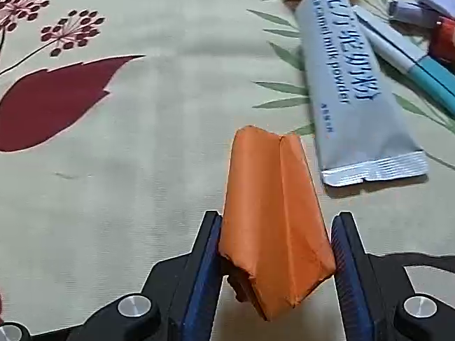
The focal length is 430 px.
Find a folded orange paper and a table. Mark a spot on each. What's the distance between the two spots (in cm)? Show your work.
Folded orange paper: pixel (265, 185), depth ≈ 11.4 cm
Table: pixel (33, 227), depth ≈ 14.4 cm
Gap across the image ≈ 9.5 cm
Depth gap = 14.4 − 11.4 = 3.0 cm
Distance = √(gap across the image² + depth gap²) = √(9.5² + 3.0²) = 10.0 cm
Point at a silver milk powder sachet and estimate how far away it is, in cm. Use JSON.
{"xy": [352, 81], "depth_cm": 17.6}
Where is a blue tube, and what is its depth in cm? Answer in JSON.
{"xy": [443, 83], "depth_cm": 19.4}
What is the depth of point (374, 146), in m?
0.17
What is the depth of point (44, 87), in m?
0.20
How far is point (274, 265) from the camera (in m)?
0.10
